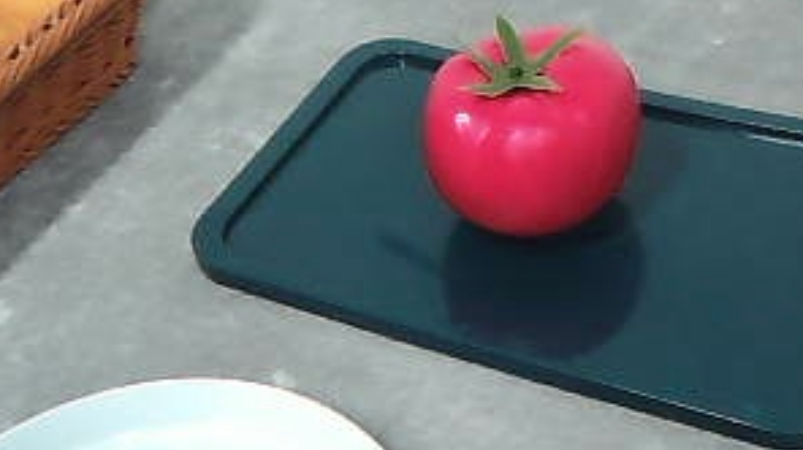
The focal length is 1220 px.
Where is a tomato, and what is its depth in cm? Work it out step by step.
Location: (533, 115)
Opposite edges: (423, 116), (635, 144)
Size in pixels = √((635 - 423)² + (144 - 116)²) = 214 px
Real size ≈ 7.8 cm
Distance = focal length × real size / size in pixels = 1220 × 7.8 / 214 = 44.5 cm
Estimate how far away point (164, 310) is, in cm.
47.4
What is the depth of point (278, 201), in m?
0.51
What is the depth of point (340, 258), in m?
0.48
